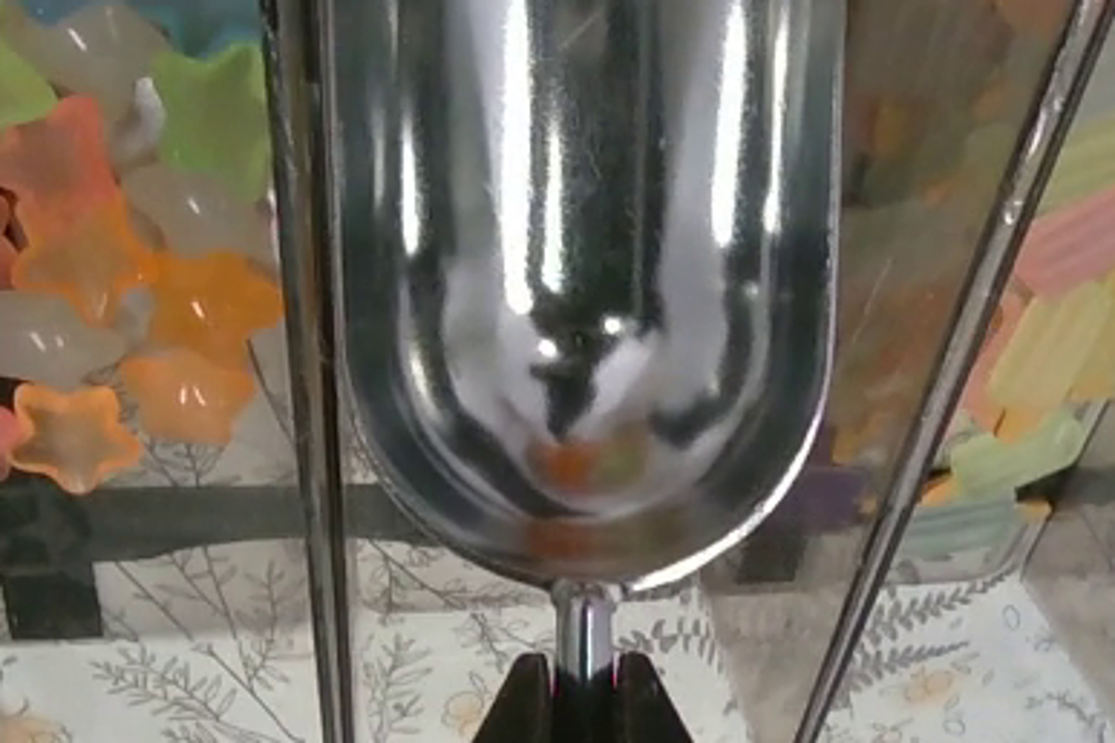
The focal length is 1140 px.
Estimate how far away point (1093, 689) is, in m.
0.316
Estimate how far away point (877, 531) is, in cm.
22.9
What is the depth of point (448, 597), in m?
0.243
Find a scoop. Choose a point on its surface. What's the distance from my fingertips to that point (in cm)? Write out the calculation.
Where the fingertips would meet: pixel (589, 671), depth ≈ 14.9 cm
Scoop: pixel (583, 53), depth ≈ 11.3 cm
Ahead = object depth - fingertip depth = 11.3 - 14.9 = -3.6 cm
Right of the fingertips ≈ 0.0 cm
Down from the fingertips ≈ -6.6 cm
Distance = √(ahead² + right² + down²) = √((-3.6)² + 0.0² + (-6.6)²) = 7.5 cm
